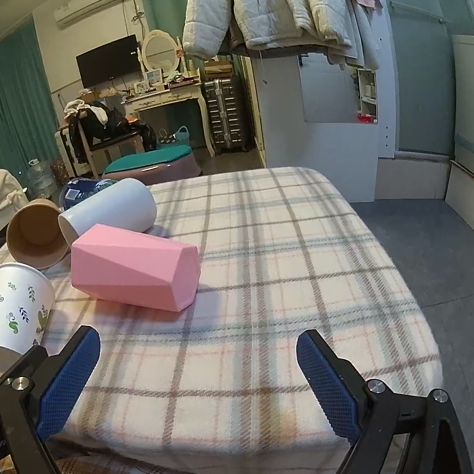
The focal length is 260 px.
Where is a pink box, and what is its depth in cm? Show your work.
Location: (120, 265)
Edge pixels: (126, 303), (141, 233)
Size in the image = sqrt((141 - 126)^2 + (303 - 233)^2) = 72 px
Actual size: about 5.5 cm
Depth = focal length * actual size / size in the image = 260 * 5.5 / 72 = 19.9 cm
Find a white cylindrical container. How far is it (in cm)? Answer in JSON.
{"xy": [125, 204], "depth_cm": 27.3}
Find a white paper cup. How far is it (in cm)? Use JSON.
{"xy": [21, 296], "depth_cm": 17.8}
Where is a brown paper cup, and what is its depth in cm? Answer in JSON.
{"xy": [35, 242], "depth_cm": 34.7}
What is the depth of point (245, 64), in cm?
170.6
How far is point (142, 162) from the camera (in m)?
0.80
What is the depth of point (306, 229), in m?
0.26
